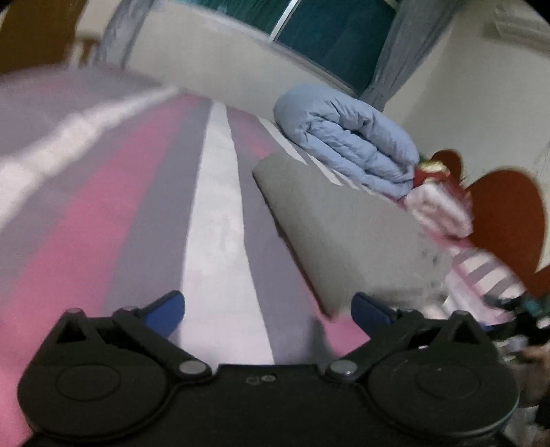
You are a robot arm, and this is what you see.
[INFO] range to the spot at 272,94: 1.421 m
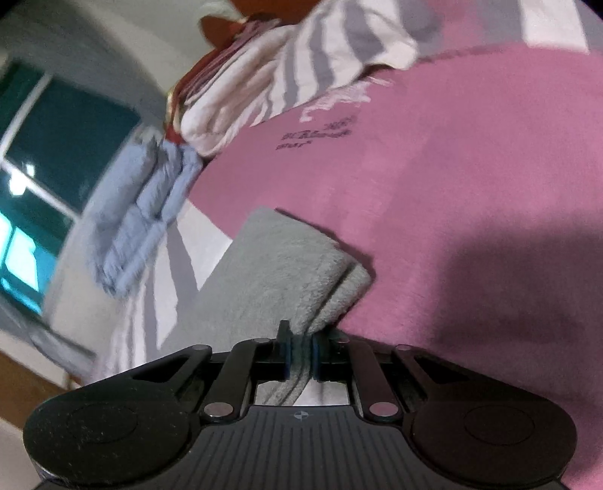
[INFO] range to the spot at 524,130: 0.097 m
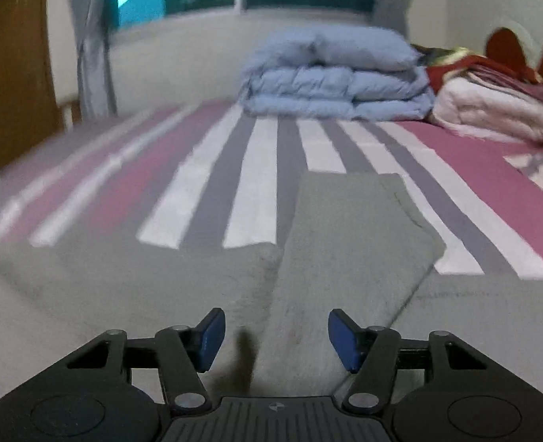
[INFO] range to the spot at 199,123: 0.721 m
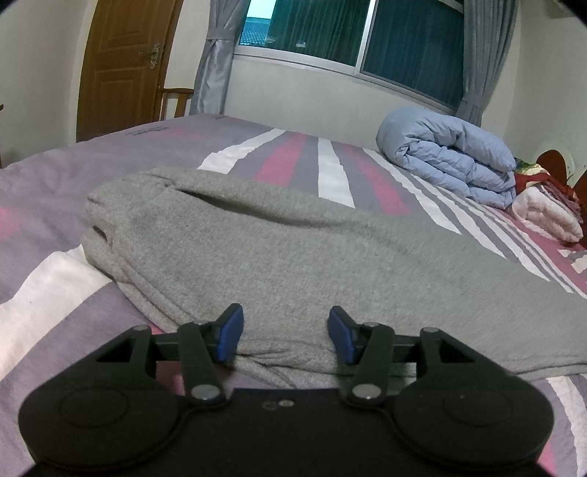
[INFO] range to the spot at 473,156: 0.756 m
